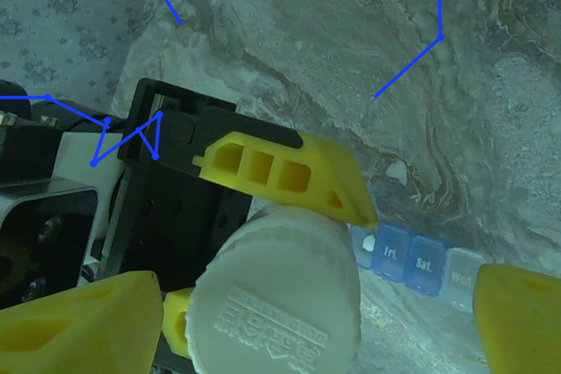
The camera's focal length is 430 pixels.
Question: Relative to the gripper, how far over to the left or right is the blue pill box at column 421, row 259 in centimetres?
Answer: right by 8cm

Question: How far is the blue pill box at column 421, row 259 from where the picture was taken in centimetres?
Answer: about 32cm

